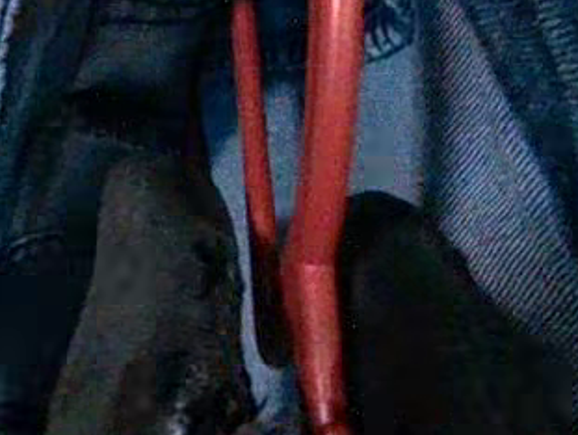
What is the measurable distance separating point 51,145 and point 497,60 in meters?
0.074

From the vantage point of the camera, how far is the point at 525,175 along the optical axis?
0.334ft

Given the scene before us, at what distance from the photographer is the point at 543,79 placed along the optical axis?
9.1cm

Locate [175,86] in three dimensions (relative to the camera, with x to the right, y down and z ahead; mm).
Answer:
(-20, -23, 129)

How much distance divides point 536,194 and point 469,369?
0.043 metres

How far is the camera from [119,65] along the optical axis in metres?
0.121

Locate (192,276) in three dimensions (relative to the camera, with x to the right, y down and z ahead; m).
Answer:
(-0.009, 0.005, 0.069)

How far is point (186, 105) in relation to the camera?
5.25 inches

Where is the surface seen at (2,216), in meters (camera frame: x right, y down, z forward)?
(-0.051, 0.000, 0.130)

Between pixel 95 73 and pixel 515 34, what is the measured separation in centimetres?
6.6

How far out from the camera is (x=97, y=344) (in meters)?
0.064

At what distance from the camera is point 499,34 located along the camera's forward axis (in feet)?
0.310

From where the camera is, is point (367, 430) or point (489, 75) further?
point (489, 75)

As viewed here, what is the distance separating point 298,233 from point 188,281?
0.014m

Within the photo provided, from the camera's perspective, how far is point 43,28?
0.333ft

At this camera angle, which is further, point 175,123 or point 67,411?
point 175,123

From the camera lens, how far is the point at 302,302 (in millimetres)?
75

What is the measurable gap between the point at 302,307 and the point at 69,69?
6.4cm

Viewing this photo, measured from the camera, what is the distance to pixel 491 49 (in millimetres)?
97

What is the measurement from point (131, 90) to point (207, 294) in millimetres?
67

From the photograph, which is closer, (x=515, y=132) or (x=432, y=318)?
(x=432, y=318)
